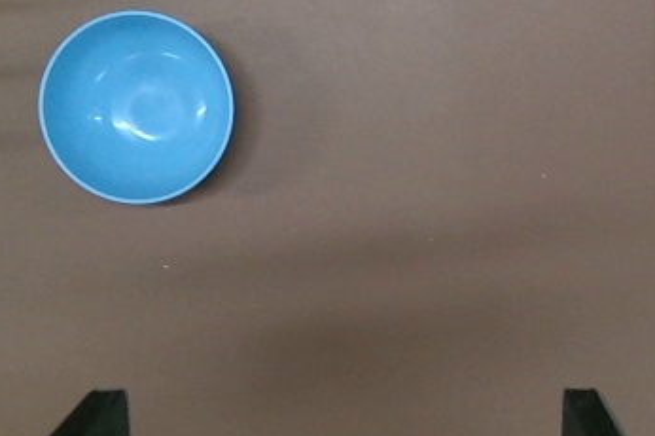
1. Give your best guess for how wide the blue bowl is.
Options: 133 mm | 280 mm
133 mm
2. I want to know how far the blue bowl is from the camera.
Options: 544 mm | 849 mm
544 mm
